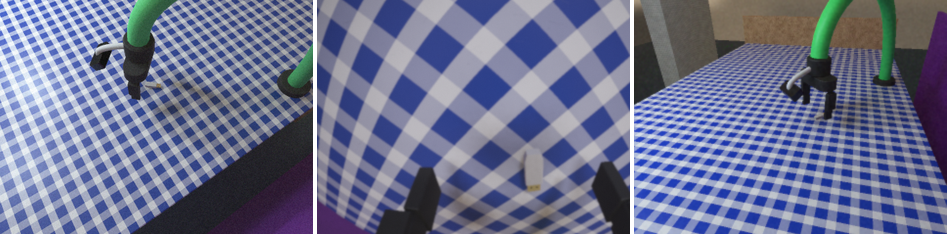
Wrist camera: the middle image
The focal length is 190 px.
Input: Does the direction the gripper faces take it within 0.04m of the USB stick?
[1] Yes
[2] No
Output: [1]
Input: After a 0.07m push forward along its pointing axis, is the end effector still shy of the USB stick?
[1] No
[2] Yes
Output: [1]
